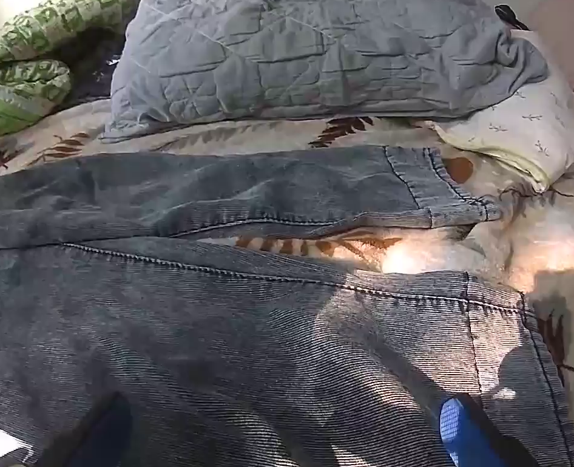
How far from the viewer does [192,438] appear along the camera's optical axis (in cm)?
14.8

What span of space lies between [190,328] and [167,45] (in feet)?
1.462

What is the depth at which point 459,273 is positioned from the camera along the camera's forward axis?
0.220m

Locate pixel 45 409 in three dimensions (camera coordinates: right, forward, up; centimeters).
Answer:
(-13.1, 15.3, -9.0)

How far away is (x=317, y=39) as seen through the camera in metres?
0.444

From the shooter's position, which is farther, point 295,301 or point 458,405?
point 295,301

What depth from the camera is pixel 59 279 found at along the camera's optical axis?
0.229 m

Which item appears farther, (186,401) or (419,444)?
(186,401)

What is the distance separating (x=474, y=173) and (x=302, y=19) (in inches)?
11.94

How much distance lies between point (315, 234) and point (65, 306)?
0.187 m

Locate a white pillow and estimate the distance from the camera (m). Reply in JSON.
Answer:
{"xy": [525, 130], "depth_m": 0.385}

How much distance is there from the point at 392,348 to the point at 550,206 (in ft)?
0.946

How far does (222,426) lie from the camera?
0.507 feet

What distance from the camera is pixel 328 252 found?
253 mm

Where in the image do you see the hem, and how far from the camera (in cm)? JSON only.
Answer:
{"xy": [519, 342], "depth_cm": 18.6}

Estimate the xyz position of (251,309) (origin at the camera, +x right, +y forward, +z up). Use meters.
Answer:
(-0.020, 0.211, -0.044)

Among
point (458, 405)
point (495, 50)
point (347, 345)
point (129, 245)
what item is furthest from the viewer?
point (495, 50)

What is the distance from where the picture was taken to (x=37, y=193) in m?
0.294

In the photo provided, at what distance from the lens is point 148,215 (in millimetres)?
283
